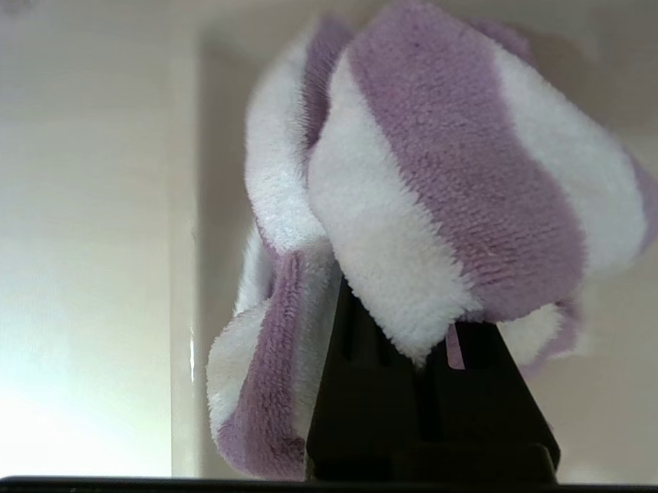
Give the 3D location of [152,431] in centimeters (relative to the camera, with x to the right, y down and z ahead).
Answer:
(-10.9, 11.6, 28.8)

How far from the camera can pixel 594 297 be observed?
23.5 centimetres

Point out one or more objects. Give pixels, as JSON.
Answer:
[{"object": "towel", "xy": [444, 184]}]

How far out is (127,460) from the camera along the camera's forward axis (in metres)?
0.294

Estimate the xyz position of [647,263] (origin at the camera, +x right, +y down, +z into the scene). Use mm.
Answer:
(168, 9, 226)

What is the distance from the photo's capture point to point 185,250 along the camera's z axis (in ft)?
0.918

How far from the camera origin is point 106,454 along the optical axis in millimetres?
301

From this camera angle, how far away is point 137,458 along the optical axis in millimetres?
292

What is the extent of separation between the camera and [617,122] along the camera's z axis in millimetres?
205

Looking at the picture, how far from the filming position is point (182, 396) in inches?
10.92

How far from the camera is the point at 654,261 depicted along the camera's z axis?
225mm
